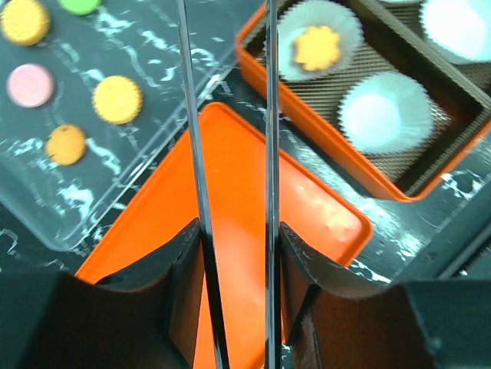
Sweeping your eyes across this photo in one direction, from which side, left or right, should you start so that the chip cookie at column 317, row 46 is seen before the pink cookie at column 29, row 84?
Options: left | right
right
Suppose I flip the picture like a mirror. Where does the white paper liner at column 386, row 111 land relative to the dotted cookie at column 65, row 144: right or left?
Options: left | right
left
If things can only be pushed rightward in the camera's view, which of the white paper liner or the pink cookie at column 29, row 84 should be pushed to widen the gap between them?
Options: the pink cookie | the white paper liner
the white paper liner
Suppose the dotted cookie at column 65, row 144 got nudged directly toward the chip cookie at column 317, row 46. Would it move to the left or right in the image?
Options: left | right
right
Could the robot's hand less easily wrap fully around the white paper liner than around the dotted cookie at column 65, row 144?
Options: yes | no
yes
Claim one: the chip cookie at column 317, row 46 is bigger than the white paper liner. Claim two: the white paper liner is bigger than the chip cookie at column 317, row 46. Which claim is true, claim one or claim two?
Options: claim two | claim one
claim two
